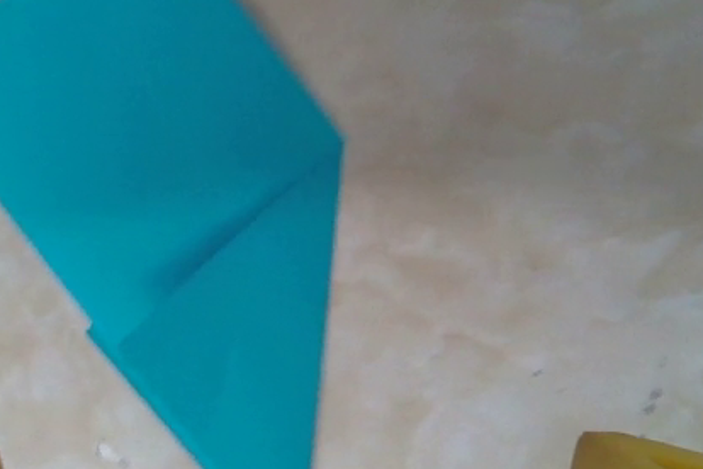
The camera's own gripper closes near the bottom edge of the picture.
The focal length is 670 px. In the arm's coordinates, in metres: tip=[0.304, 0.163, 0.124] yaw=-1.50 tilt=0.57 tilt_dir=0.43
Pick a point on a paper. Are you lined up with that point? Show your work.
Paper: at (145, 135)
Spot straight below the gripper: (370, 358)
Gap right in the picture ~ -0.066 m
Gap up in the picture ~ 0.070 m
Picture right, in the arm's axes = (cos(yaw), sin(yaw)) = (cos(-1.50), sin(-1.50)) = (0.071, -0.997)
Picture up, in the arm's axes = (-sin(yaw), cos(yaw)) = (0.997, 0.071)
Move = gap right * picture right + gap up * picture up = -0.066 * (0.071, -0.997) + 0.070 * (0.997, 0.071) = (0.065, 0.071) m
Goal = tip + move = (0.304, 0.163) + (0.065, 0.071) = (0.369, 0.234) m
Length of the move = sqrt(0.065**2 + 0.071**2) = 0.096 m
Lined up (within 0.02 m)? 0.096 >= 0.02, so no
